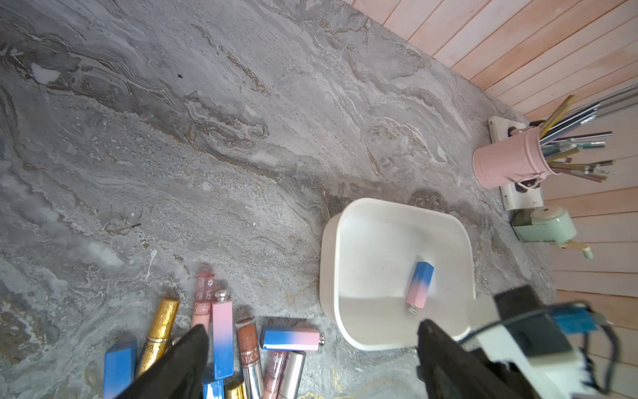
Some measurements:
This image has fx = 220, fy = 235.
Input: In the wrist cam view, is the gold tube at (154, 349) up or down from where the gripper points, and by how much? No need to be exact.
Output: down 5in
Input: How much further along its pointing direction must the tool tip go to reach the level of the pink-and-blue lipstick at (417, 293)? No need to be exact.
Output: roughly 7in
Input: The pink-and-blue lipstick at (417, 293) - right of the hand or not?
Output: yes
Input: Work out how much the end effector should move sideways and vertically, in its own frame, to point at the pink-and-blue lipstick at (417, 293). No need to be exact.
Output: right 6in, down 7in
